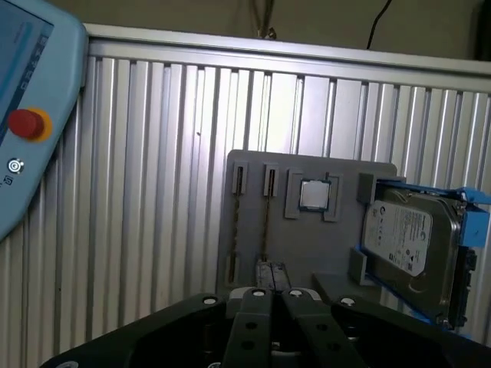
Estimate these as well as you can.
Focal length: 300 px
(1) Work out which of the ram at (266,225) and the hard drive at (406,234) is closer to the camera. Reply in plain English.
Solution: I'd say the hard drive.
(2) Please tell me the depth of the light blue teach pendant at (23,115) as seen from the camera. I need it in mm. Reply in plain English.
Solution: About 306 mm from the camera.
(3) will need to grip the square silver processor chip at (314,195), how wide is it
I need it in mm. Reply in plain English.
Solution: Something like 33 mm.
